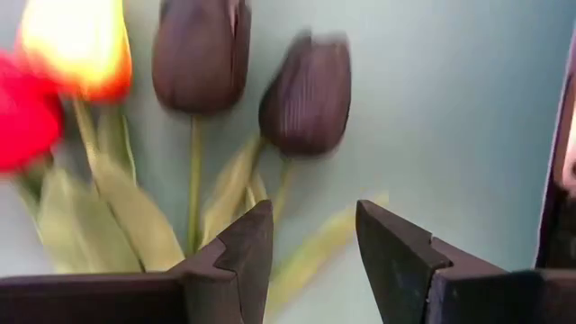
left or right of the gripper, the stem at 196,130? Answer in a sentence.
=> Measured against the claw, the stem at 196,130 lies left.
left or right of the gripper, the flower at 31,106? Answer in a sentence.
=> Measured against the claw, the flower at 31,106 lies left.
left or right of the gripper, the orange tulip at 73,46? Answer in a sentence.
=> Measured against the claw, the orange tulip at 73,46 lies left.
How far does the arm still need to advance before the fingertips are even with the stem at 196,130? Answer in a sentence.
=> Measured along the approach axis, the fingertips are short of the stem at 196,130 by 1.8cm.
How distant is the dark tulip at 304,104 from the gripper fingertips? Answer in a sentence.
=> The gap between the jaw tips and the dark tulip at 304,104 is about 4.1cm.
